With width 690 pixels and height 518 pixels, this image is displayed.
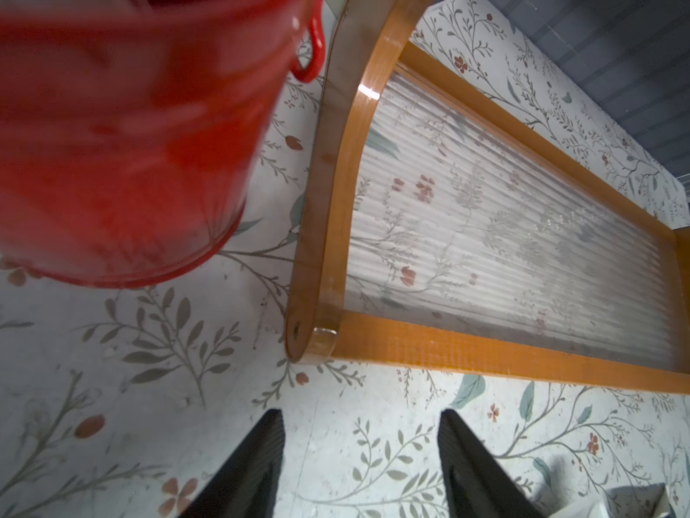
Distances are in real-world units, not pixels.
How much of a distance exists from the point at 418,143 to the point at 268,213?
0.395 feet

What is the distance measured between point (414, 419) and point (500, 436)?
74 mm

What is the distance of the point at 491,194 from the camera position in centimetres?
22.9

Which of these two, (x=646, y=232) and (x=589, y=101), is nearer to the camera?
(x=646, y=232)

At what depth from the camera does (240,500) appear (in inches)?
2.56

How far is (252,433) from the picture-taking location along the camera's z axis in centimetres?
8.3

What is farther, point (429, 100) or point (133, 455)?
point (429, 100)

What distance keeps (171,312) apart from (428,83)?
21.6cm

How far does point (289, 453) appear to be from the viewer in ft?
0.43

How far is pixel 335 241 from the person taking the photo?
114mm

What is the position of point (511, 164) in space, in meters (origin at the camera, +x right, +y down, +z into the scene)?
(0.148, -0.078, 0.249)

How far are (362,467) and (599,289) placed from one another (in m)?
0.29

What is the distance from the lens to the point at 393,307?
0.552ft

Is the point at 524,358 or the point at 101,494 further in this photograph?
the point at 524,358

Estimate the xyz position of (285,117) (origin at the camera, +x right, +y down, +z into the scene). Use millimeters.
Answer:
(-32, -73, 161)

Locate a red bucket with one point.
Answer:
(102,134)

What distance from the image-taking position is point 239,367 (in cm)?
12.8

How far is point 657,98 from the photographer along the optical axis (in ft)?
1.28
